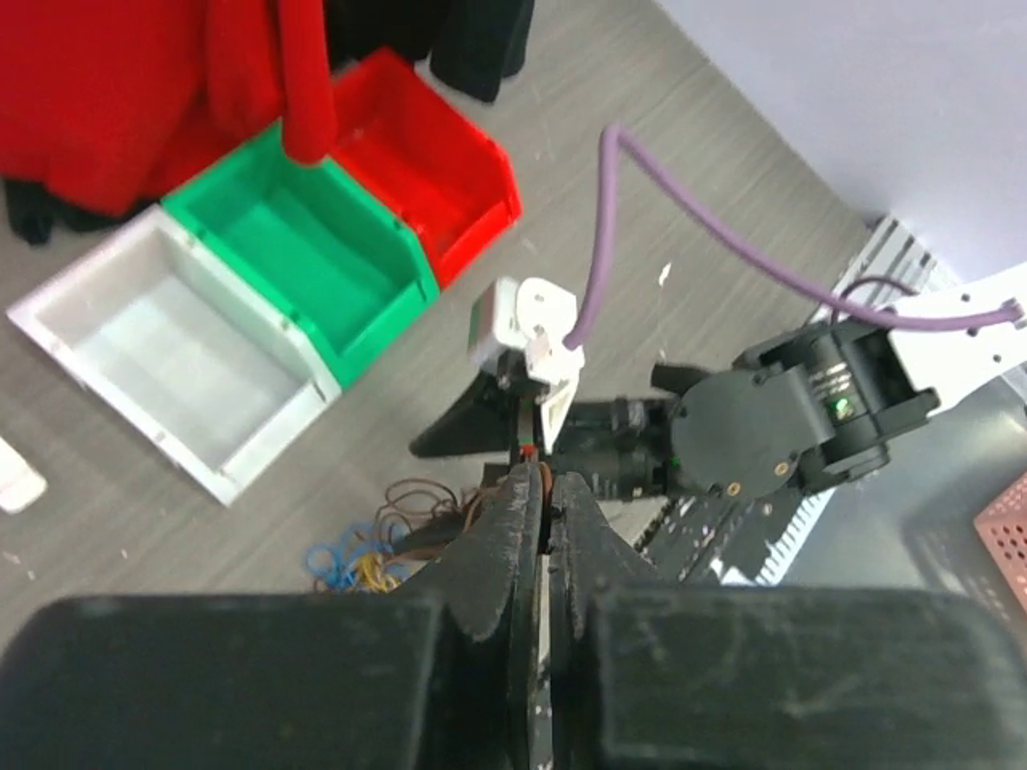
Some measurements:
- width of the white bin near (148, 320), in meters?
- About 0.120 m across.
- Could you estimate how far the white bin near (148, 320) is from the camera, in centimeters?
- Approximately 54.0 cm.
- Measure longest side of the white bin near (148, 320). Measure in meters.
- It's 0.185 m long.
